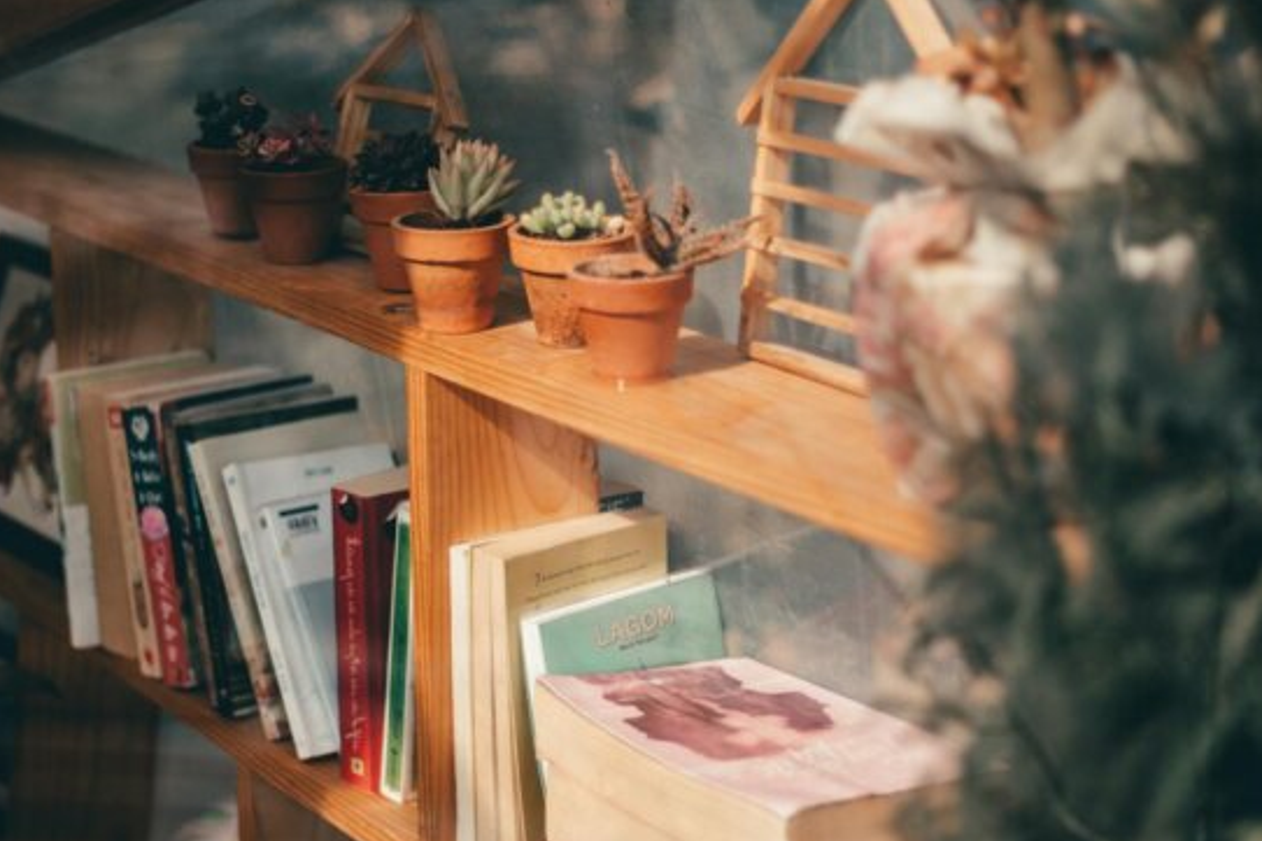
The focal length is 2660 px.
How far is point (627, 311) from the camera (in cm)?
135.2
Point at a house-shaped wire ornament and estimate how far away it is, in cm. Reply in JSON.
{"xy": [788, 145], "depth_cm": 139.5}
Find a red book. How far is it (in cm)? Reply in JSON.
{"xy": [364, 613], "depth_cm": 159.3}
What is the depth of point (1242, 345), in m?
1.035
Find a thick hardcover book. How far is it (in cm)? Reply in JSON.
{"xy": [748, 767], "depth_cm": 132.6}
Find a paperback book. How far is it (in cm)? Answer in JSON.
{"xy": [299, 574], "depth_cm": 164.9}
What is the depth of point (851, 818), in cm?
128.3
